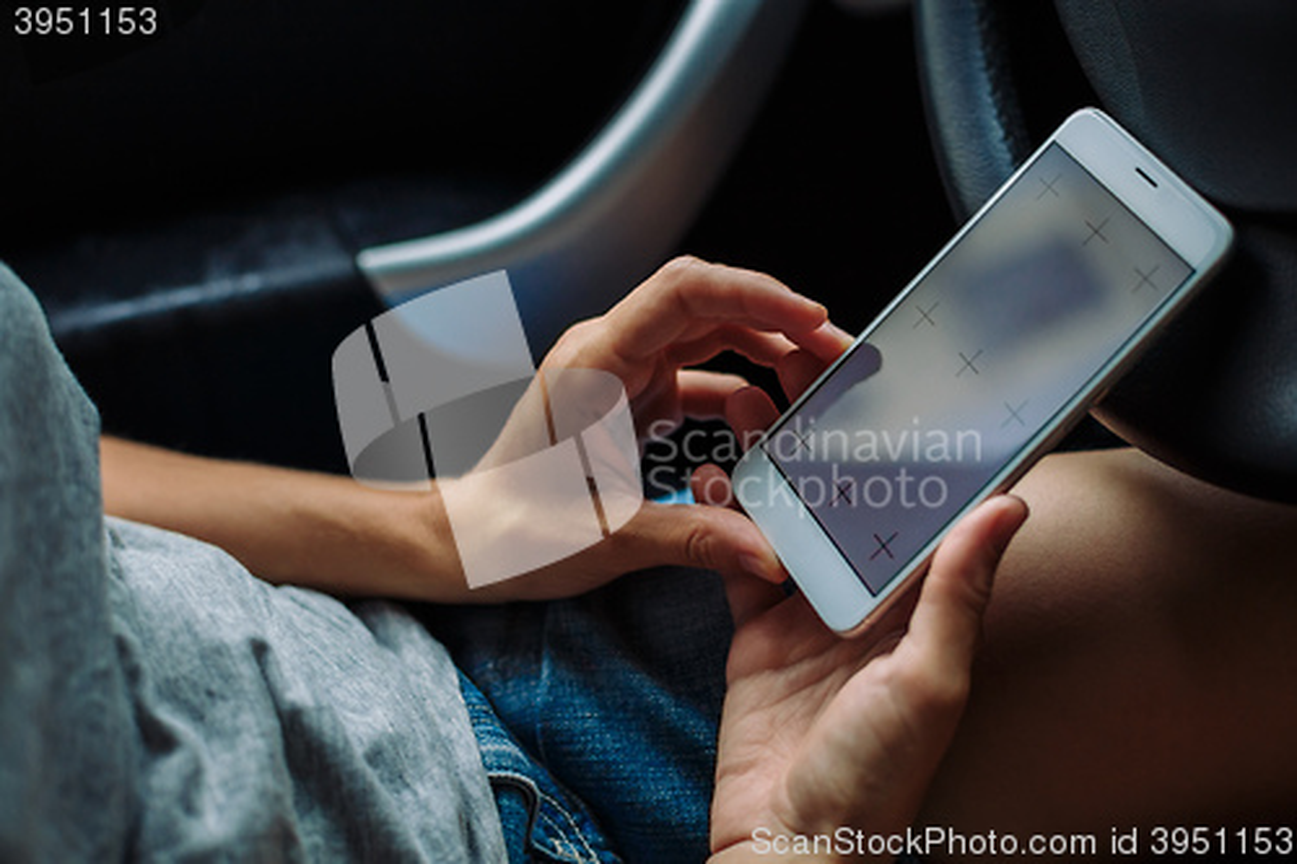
**Is the camera closer to the surface at [1119, 712] than to the surface at [250, 14]? Yes or no?**
Yes

**Depth comparison between the white smartphone at pixel [979, 364] and the surface at [245, 722]: which is farther?**
The white smartphone at pixel [979, 364] is more distant.

**what is distance between the surface at [245, 722] and the white smartphone at pixel [979, 364]
Report lengths in millimeters.**
Looks like 190 millimetres.

**Please report the distance between the lens and the surface at [102, 662]. Report lengths in millimeters.**
Estimated at 336 millimetres.

**Measure the straight-line distance from the surface at [250, 14] to the surface at [1119, 712]. Report lengths in millimeters.**
Just about 348 millimetres.

